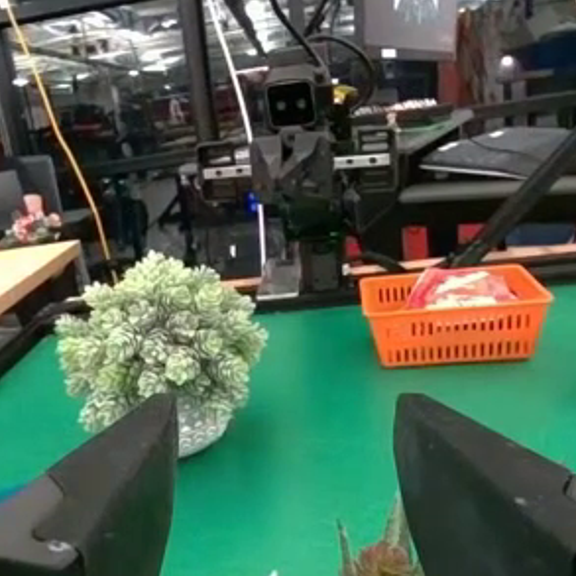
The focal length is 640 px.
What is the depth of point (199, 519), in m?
0.398
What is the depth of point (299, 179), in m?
0.538
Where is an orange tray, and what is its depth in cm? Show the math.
Location: (425, 337)
Opposite edges: (368, 321), (546, 310)
Size in the image = √((546 - 368)² + (321 - 310)²) = 178 px
True size ≈ 14.3 cm
Depth = focal length × true size / size in the image = 640 × 14.3 / 178 = 51.4 cm
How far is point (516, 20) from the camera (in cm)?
297.9
